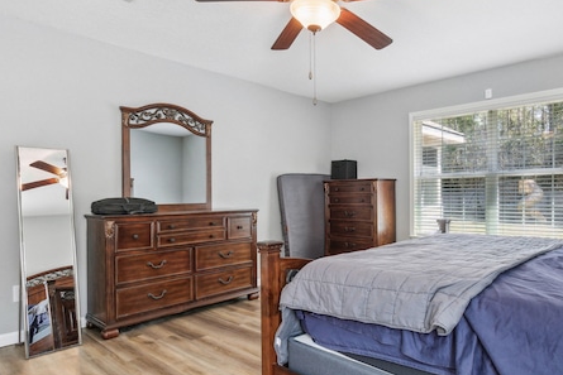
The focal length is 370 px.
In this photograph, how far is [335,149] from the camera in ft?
18.1

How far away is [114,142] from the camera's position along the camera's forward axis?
3.69 m

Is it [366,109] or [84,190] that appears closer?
[84,190]

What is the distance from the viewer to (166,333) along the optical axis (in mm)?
3154

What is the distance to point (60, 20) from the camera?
322cm

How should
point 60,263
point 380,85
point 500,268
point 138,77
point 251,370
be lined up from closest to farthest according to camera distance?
1. point 500,268
2. point 251,370
3. point 60,263
4. point 138,77
5. point 380,85

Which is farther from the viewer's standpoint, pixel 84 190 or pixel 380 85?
pixel 380 85

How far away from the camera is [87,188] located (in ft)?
11.6

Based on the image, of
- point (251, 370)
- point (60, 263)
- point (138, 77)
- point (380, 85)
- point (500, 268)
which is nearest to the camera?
point (500, 268)

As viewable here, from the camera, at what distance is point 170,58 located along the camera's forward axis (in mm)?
3948

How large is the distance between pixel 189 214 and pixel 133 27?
1.63 meters

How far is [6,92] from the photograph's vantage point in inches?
125

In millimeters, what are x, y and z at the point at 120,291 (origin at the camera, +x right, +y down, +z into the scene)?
(-1283, 850, 3190)

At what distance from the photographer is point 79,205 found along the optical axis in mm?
3486

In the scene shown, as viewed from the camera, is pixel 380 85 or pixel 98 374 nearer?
pixel 98 374

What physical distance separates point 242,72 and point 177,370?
122 inches

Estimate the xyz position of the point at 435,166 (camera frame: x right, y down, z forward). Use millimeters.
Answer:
(1922, -267, 4366)

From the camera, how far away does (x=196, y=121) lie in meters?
4.15

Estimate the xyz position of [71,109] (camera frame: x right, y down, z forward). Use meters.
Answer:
(-1.77, -0.67, 3.47)

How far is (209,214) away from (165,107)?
1180 mm

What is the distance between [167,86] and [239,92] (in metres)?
0.87

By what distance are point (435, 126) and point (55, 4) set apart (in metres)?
3.84

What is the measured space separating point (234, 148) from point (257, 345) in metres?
2.39
